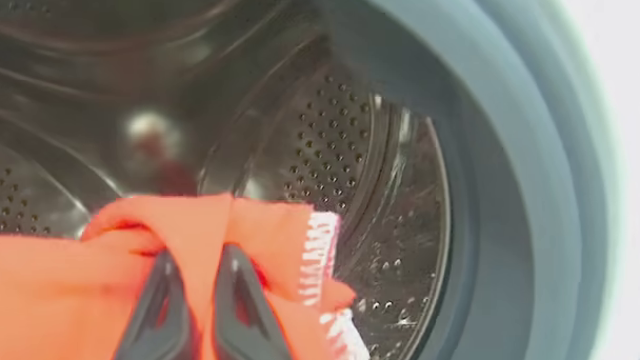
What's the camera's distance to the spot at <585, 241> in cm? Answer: 19.5
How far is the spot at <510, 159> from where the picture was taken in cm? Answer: 17.4
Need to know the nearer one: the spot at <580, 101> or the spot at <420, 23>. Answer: spot at <420, 23>
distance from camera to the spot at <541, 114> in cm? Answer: 16.9
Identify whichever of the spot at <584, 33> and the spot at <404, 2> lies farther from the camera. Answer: spot at <584, 33>
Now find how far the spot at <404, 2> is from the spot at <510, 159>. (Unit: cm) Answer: 6.2
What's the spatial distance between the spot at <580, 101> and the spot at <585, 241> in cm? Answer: 5.0
